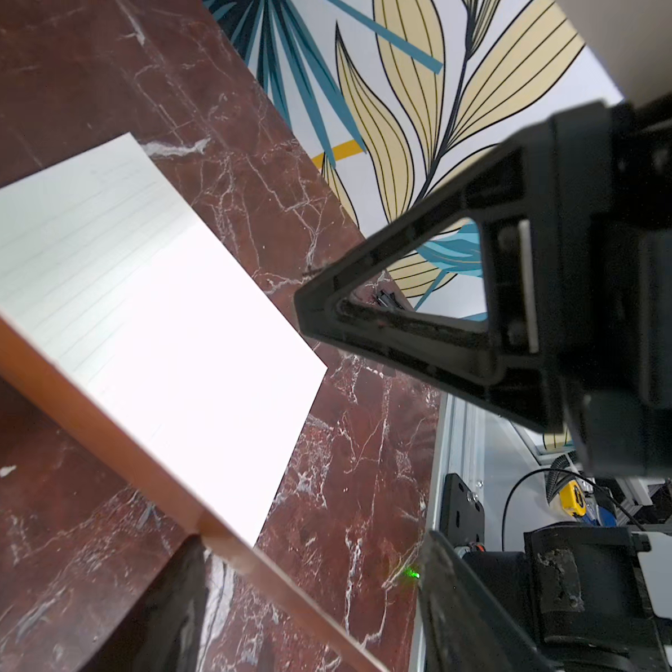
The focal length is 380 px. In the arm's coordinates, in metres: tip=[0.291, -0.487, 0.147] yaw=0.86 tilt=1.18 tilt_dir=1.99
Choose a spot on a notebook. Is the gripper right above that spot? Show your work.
Notebook: at (85, 250)
Spot straight below the gripper: (112, 556)
Error right in the picture: about -0.051 m
Error up in the picture: about 0.134 m
Picture right, in the arm's axes = (cos(yaw), sin(yaw)) = (cos(0.86), sin(0.86)) = (0.652, 0.758)
Picture up, in the arm's axes = (-sin(yaw), cos(yaw)) = (-0.758, 0.652)
Move = error right * picture right + error up * picture up = -0.051 * (0.652, 0.758) + 0.134 * (-0.758, 0.652) = (-0.135, 0.049) m
Goal = tip + move = (0.291, -0.487) + (-0.135, 0.049) = (0.156, -0.438) m
Distance to move = sqrt((-0.135)^2 + 0.049^2) = 0.144 m
Lined up (within 0.02 m)? 0.144 >= 0.02, so no
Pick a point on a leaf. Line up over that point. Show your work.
Leaf: at (383, 135)
Spot straight below the gripper: (112, 556)
Error right in the picture: about 0.178 m
Error up in the picture: about 0.401 m
Picture right, in the arm's axes = (cos(yaw), sin(yaw)) = (cos(0.86), sin(0.86)) = (0.652, 0.758)
Picture up, in the arm's axes = (-sin(yaw), cos(yaw)) = (-0.758, 0.652)
Move = error right * picture right + error up * picture up = 0.178 * (0.652, 0.758) + 0.401 * (-0.758, 0.652) = (-0.188, 0.396) m
Goal = tip + move = (0.291, -0.487) + (-0.188, 0.396) = (0.103, -0.091) m
Distance to move = sqrt((-0.188)^2 + 0.396^2) = 0.438 m
Lined up already (within 0.02 m)? 0.438 >= 0.02, so no
